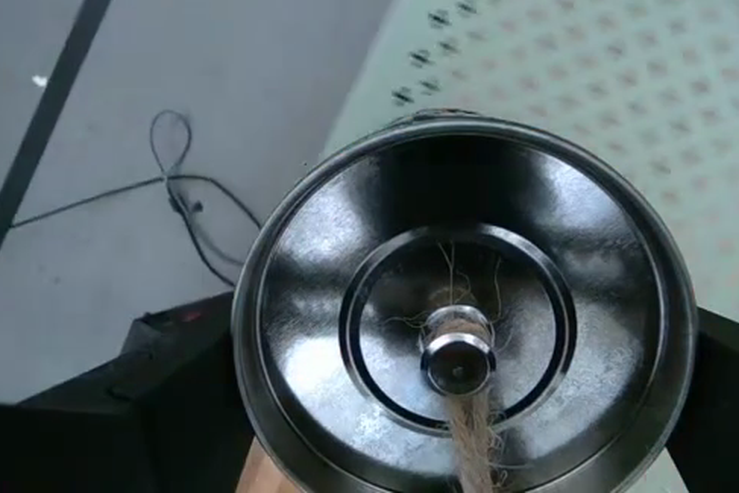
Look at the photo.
Operator question: how far should I jog the arm left/right and up/down to center on the wick located at [472, 436]? Use m.
right 0.002 m, down 0.012 m

what is distance of the wick located at [472, 436] to the camera
Use m.
0.090 m

